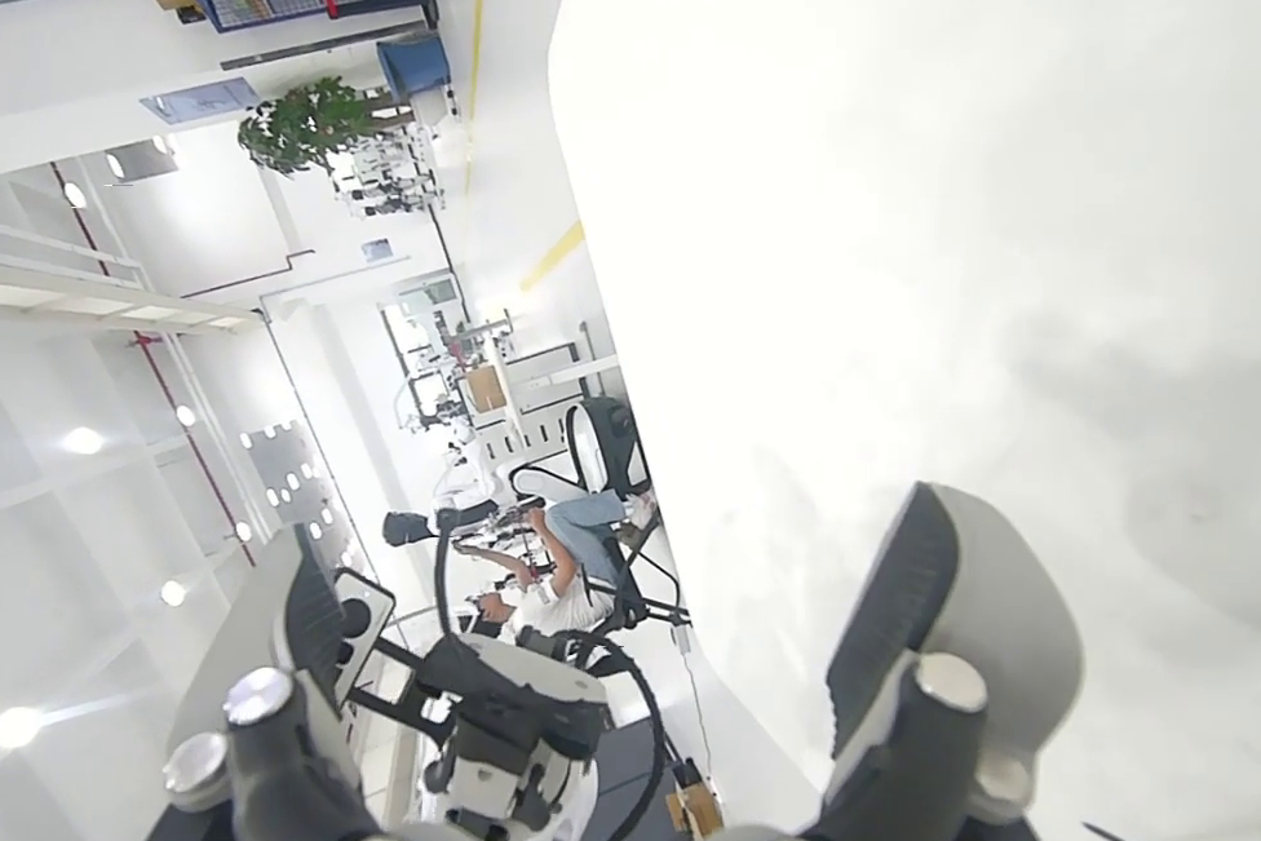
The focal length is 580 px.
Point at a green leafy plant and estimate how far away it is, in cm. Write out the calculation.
Position in the image: (314, 119)
Opposite edges: (249, 153), (364, 101)
Size in pixels = sqrt((364 - 249)^2 + (153 - 101)^2) = 126 px
Real size ≈ 110.5 cm
Distance from the camera = focal length * real size / size in pixels = 580 * 110.5 / 126 = 508.7 cm
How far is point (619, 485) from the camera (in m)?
3.121
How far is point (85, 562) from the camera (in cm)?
450.7
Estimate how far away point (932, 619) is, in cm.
7.7
